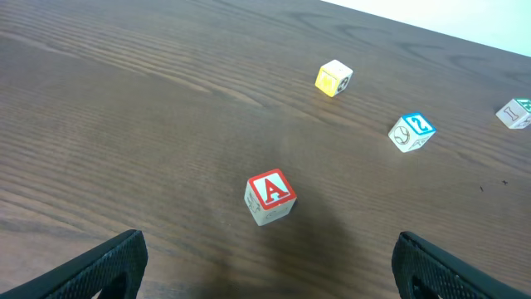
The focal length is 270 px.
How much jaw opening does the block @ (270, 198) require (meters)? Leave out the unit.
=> 0.038
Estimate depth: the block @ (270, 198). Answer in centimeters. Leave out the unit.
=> 20.5
